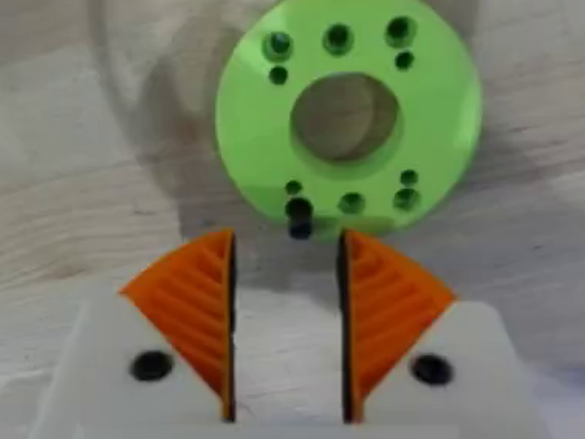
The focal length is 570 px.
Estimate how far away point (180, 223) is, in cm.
23.4
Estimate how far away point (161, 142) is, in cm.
21.9
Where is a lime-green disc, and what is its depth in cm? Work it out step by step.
Pixel: (348, 27)
Edges: (217, 108), (480, 108)
Size in pixels = 480 - 217 = 263 px
Physical size ~ 8.6 cm
Depth = focal length * physical size / size in pixels = 570 * 8.6 / 263 = 18.6 cm
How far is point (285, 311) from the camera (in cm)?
25.0
